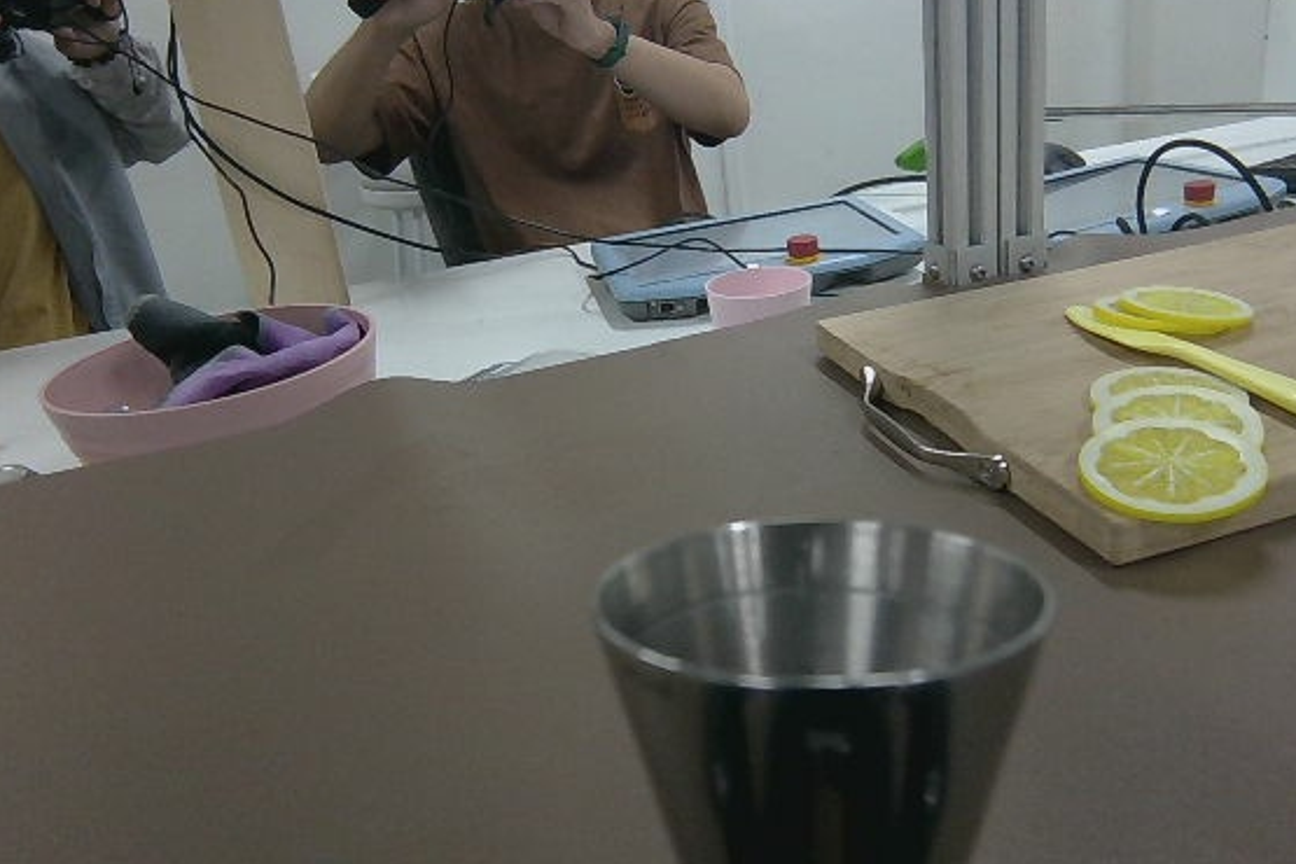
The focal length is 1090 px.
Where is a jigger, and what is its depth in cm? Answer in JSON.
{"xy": [900, 629], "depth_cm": 22.3}
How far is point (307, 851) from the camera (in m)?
0.270
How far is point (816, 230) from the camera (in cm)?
109.3
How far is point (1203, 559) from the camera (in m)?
0.351
